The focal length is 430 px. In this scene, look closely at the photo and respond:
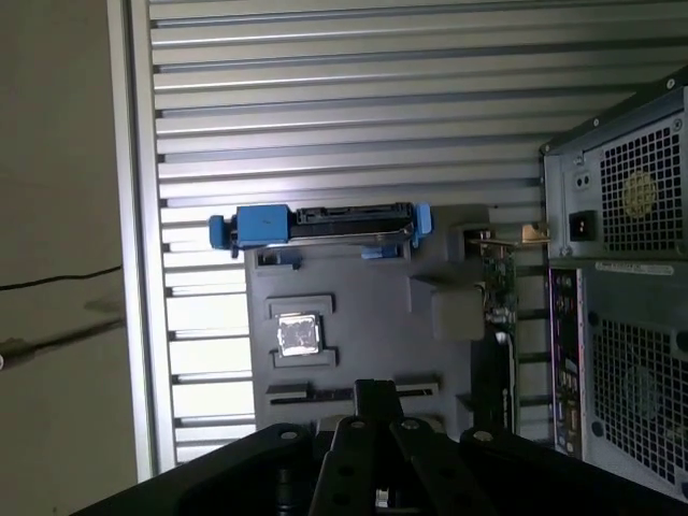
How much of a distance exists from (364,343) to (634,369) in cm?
19.6

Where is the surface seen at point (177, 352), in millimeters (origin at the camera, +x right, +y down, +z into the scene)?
(-149, 80, 378)

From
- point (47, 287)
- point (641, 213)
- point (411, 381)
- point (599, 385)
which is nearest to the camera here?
point (641, 213)

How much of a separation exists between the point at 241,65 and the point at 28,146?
1.128 metres

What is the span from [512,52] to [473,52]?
34 mm

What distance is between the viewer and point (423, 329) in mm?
370

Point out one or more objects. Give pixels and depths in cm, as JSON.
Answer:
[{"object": "ram", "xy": [323, 396], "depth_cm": 36.7}, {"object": "upright green card", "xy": [493, 296], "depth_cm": 31.1}, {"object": "square processor chip", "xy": [299, 337], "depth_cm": 36.0}, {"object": "grey holder", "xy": [366, 312], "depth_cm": 37.0}, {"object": "hard drive", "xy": [324, 220], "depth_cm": 22.3}]

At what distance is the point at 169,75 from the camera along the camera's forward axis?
1.225 feet

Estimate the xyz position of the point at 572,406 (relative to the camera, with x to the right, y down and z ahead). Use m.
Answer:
(0.183, 0.116, 0.338)

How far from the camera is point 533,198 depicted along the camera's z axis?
37.6cm

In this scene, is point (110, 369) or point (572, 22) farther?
point (110, 369)

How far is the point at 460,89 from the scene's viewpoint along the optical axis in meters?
0.374

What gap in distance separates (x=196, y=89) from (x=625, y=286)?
369 mm

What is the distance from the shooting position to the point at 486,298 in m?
0.322

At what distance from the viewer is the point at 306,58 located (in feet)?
1.225

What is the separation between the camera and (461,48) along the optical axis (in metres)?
0.373

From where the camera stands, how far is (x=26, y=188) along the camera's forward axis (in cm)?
117.1

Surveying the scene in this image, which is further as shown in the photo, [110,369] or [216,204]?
[110,369]
